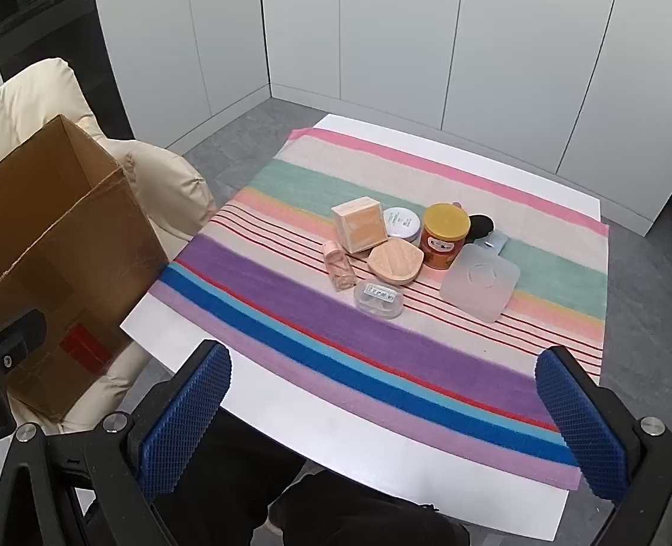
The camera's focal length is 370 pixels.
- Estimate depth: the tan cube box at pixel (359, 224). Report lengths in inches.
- ~17.0 inches.
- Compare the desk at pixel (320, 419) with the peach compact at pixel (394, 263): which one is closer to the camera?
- The desk.
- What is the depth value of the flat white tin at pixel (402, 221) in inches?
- ~18.7 inches.
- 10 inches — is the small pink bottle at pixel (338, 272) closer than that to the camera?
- No.
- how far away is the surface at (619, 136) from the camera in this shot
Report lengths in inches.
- ~34.0 inches.
